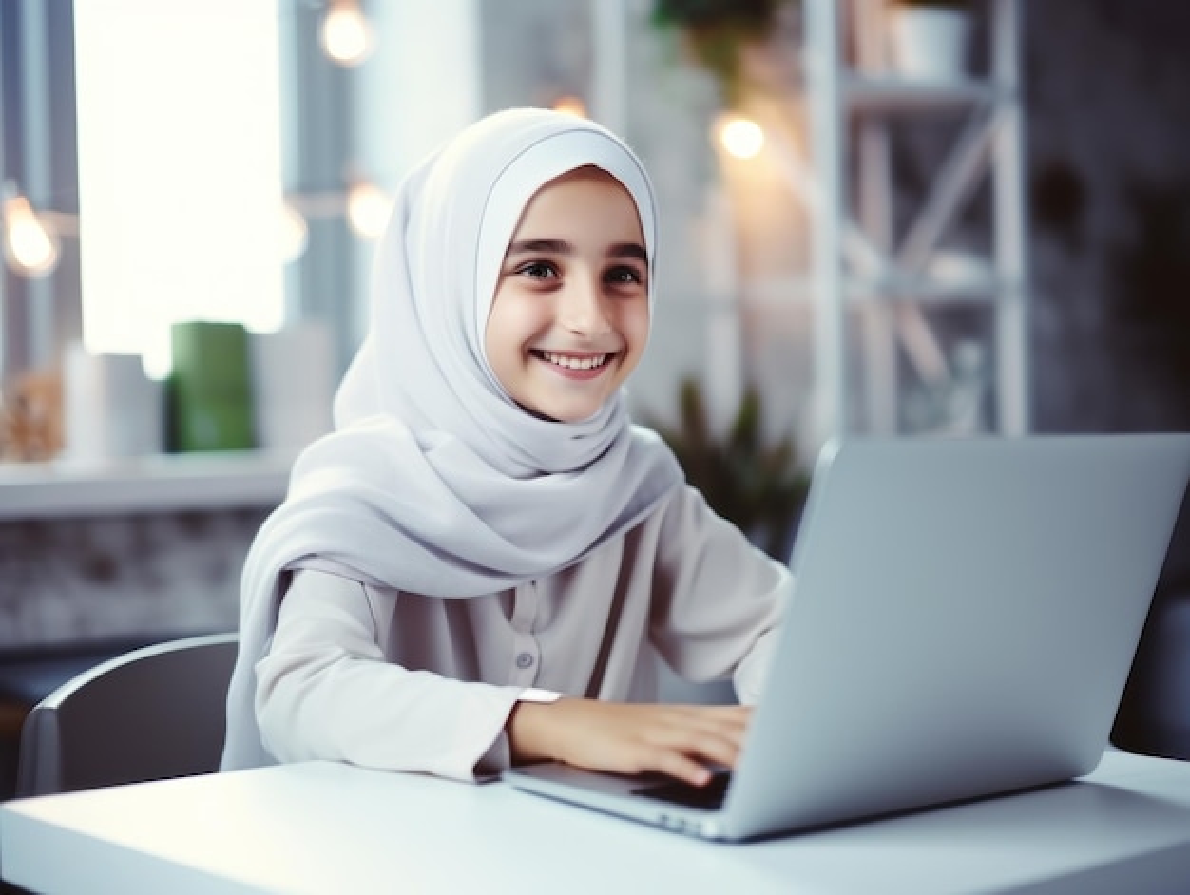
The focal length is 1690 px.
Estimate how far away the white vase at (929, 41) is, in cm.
370.1
